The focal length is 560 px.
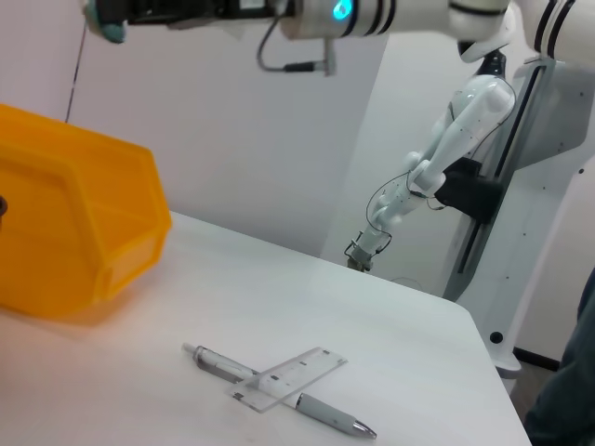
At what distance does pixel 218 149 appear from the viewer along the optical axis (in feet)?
2.608

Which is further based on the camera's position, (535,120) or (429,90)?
(429,90)

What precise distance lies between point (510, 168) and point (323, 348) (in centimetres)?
162.4

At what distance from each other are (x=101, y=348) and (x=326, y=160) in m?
0.471

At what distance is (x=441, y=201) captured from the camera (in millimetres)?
1997

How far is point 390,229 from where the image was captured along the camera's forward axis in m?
1.925

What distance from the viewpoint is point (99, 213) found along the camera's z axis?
19.84 inches

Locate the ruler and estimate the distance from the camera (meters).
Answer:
(289, 376), 0.427 meters

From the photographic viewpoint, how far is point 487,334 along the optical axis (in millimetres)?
2018

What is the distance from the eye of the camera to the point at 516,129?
6.313 feet

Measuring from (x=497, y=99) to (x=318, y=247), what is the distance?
3.905ft

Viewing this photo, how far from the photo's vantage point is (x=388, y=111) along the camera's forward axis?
2.430 m

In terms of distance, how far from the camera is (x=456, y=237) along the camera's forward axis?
6.805 ft

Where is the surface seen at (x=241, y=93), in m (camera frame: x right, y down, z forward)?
(-0.069, -0.181, 0.778)

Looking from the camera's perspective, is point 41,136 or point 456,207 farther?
point 456,207

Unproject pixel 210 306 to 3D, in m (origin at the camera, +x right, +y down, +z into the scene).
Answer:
(-0.073, 0.074, 0.516)

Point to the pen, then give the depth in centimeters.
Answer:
[325,413], 38.2 centimeters

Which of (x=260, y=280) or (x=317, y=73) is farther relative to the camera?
(x=317, y=73)

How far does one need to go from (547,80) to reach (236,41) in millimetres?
1429

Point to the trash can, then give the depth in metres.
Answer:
(65, 233), 0.384 metres
